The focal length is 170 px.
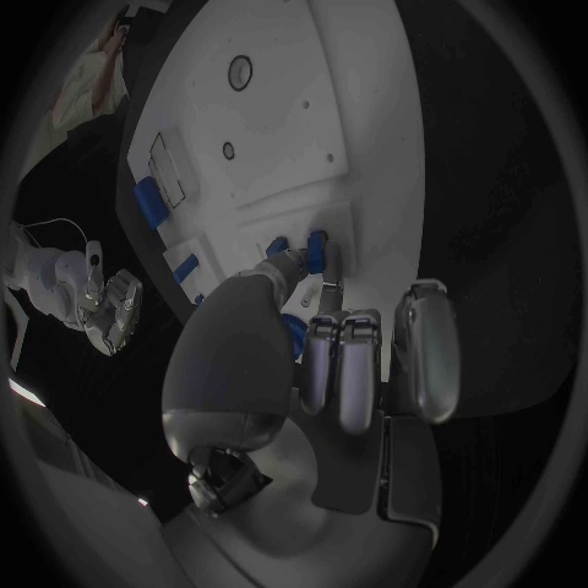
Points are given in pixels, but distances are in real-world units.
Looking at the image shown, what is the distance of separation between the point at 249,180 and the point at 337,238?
79mm

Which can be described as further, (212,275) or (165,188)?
(212,275)

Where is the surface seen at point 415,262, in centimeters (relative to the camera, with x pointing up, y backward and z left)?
(2.1, -11.0, -9.3)

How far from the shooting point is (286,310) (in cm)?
21.3

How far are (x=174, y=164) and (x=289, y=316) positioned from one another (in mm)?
194

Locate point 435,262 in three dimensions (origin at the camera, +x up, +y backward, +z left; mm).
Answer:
(21, -105, -110)

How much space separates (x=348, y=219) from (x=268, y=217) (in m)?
0.068

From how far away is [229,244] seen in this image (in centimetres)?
18.1

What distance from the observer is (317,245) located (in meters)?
0.115

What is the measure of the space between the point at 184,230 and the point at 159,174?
0.077m

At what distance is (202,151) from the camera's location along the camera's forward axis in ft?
0.402

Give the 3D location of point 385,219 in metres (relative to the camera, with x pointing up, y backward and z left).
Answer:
(0.043, -0.104, -0.062)

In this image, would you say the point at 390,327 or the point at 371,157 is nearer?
the point at 371,157

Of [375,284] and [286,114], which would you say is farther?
[375,284]

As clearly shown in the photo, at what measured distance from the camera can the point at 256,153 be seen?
0.103 meters

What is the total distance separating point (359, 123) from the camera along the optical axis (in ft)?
0.249

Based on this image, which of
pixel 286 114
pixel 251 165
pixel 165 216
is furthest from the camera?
pixel 165 216

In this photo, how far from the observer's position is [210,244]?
195 millimetres

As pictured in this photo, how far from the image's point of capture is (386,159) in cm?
8.2

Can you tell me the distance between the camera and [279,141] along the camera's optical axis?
9.3 cm

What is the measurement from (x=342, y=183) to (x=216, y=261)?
0.177 meters

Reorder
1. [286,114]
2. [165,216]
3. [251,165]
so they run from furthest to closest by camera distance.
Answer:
[165,216] → [251,165] → [286,114]

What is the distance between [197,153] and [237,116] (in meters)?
0.066
